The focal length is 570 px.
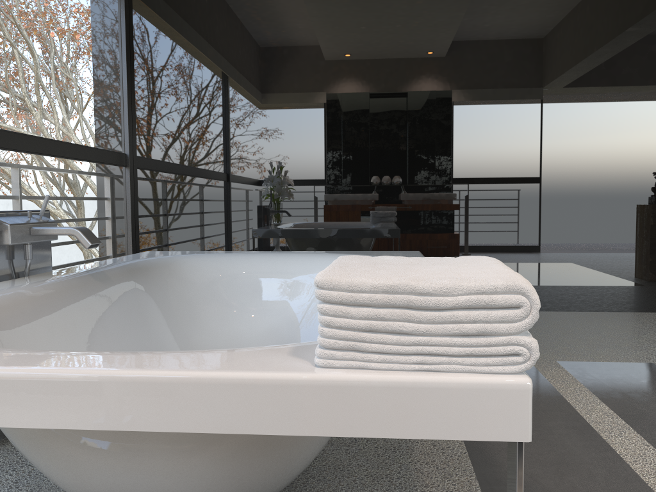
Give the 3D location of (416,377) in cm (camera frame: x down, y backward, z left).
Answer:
(18, -74, -12)

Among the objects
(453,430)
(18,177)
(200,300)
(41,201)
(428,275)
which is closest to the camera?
(453,430)

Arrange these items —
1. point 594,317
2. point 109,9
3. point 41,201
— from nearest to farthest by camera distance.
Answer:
point 594,317
point 109,9
point 41,201

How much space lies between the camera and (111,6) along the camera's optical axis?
763 centimetres

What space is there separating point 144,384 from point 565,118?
3.57m

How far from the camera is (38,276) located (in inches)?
71.7

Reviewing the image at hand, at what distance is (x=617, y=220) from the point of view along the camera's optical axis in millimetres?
3709

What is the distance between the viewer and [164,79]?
391 cm

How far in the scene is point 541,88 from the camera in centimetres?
370

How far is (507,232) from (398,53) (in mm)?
1385

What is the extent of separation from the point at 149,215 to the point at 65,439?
310 cm

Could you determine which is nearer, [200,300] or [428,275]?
[428,275]

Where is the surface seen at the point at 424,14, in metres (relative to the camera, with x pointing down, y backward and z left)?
(-1.48, -3.73, -0.63)

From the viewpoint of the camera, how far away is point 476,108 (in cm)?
374

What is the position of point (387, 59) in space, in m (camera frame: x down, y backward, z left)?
(-1.20, -3.77, -0.39)

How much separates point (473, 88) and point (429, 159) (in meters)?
0.54

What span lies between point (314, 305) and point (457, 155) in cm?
180

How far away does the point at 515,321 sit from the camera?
74 centimetres

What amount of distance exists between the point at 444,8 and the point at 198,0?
5.42 ft

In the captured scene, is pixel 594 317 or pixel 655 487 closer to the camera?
pixel 655 487

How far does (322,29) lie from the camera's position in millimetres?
3793

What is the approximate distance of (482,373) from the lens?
2.47ft

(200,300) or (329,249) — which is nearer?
(200,300)
